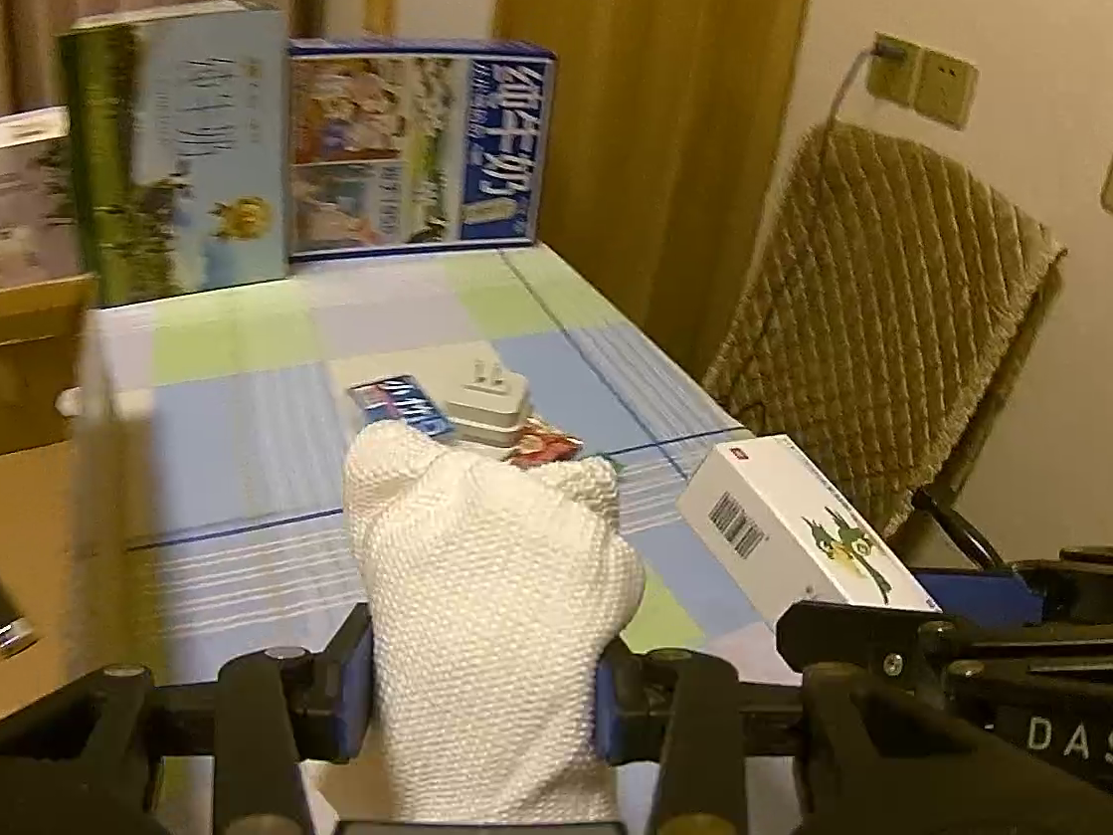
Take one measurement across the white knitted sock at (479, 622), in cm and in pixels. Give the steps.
Real size ≈ 4.3 cm
Endpoints: (374, 622), (626, 622)
Size in pixels = 626 - 374 = 252 px
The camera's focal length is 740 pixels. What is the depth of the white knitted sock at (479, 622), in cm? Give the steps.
Distance = focal length × real size / size in pixels = 740 × 4.3 / 252 = 12.6 cm
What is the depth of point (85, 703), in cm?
8.1
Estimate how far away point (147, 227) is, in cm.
62.3
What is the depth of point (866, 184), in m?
0.849
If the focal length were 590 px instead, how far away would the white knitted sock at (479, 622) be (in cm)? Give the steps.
Distance = focal length × real size / size in pixels = 590 × 4.3 / 252 = 10.1 cm
